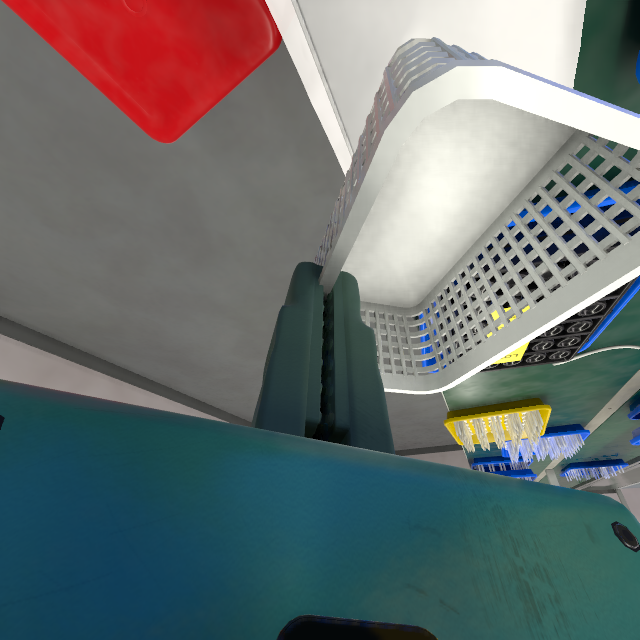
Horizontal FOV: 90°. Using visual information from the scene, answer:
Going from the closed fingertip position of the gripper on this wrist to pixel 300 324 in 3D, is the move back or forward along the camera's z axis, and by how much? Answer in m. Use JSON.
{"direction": "back", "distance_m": 0.055}

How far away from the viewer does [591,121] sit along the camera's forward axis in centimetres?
6.7

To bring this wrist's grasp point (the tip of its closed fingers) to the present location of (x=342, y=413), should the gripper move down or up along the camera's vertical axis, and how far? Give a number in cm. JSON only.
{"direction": "down", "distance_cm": 4.4}

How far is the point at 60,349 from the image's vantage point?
1.983 metres

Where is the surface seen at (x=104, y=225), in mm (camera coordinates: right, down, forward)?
(-845, -370, 1255)

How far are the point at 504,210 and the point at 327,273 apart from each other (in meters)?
0.108

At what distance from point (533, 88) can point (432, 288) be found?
0.150 metres

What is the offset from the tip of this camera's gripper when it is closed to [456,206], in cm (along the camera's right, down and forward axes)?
(6.5, -3.1, 1.0)

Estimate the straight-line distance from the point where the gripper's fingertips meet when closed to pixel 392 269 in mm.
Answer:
64

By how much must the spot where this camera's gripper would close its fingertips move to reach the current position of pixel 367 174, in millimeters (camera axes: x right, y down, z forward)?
(11, -12, -68)

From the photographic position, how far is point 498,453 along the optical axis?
1426 millimetres

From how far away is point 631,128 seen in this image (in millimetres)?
69

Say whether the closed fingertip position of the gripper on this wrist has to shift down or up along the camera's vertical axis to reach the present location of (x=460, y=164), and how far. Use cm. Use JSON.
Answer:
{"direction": "up", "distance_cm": 4.3}

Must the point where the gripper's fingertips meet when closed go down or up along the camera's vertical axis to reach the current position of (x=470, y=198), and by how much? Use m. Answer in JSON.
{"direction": "up", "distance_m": 0.034}

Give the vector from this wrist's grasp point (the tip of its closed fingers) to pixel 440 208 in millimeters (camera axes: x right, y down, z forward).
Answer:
(58, -31, 11)

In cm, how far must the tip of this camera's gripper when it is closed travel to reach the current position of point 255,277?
143.3

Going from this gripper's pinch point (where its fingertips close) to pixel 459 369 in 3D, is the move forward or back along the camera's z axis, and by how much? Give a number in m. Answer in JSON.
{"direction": "forward", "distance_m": 0.039}

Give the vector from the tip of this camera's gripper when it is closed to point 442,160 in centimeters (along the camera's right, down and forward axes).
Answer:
(5.1, -4.4, -1.0)

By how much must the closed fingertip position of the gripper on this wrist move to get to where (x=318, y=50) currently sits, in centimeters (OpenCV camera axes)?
(-0.2, -15.4, 6.6)

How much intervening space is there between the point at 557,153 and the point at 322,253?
10.5 cm
